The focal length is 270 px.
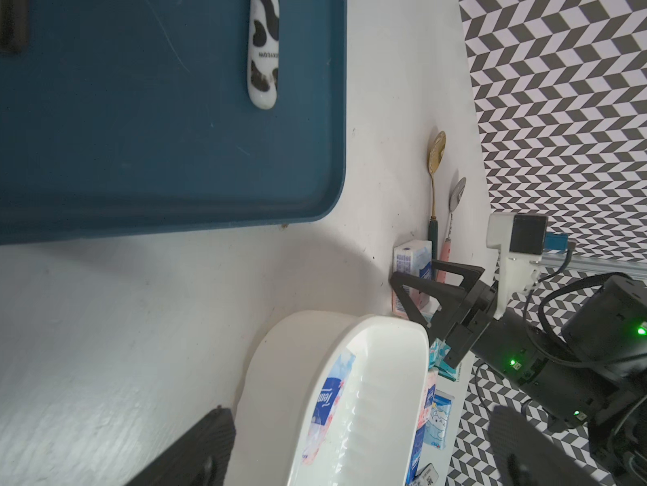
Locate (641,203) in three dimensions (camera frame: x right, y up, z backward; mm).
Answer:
(650, 79, -509)

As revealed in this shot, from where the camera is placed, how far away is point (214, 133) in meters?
0.14

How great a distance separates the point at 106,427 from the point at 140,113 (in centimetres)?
13.0

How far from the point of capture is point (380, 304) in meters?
0.30

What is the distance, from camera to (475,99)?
47.7 centimetres

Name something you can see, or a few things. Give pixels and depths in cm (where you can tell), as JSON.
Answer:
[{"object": "silver spoon", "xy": [456, 195], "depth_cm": 42.6}, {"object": "box", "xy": [378, 337]}, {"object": "cow-patterned handle", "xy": [263, 55], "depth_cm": 14.5}]

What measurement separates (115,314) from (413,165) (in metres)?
0.30

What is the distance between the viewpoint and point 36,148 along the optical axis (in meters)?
0.10

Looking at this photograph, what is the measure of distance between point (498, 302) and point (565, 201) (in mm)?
533

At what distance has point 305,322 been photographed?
0.18 metres

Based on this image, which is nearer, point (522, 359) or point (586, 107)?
point (522, 359)

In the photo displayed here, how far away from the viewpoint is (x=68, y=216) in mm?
110

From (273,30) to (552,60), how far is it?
0.46 meters

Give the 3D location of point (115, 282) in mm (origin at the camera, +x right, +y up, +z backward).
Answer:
(-89, -16, -124)

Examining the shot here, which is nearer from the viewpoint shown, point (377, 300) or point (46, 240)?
point (46, 240)

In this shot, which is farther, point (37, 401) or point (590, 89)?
point (590, 89)

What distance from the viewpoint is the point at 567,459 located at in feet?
0.20

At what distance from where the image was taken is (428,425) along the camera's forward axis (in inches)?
15.59
